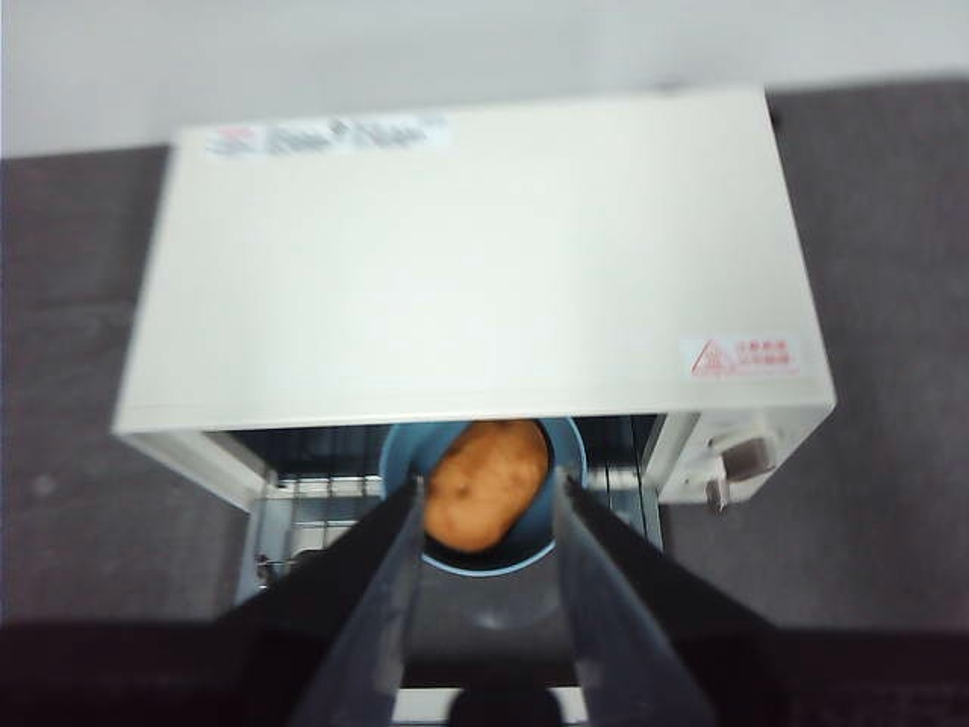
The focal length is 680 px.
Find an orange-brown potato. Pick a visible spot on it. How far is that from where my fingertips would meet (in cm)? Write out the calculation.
Where the fingertips would meet: at (496, 493), depth ≈ 13.4 cm
Orange-brown potato: at (486, 480), depth ≈ 38.6 cm
Ahead = object depth - fingertip depth = 38.6 - 13.4 = 25.2 cm
Right of the fingertips ≈ -0.5 cm
Down from the fingertips ≈ 4.2 cm
Total distance = √(ahead² + right² + down²) = √(25.2² + (-0.5)² + 4.2²) = 25.6 cm
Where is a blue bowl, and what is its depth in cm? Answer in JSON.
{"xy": [415, 447], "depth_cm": 41.1}
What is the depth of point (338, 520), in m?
0.502
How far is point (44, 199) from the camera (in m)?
0.678
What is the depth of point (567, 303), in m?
0.357
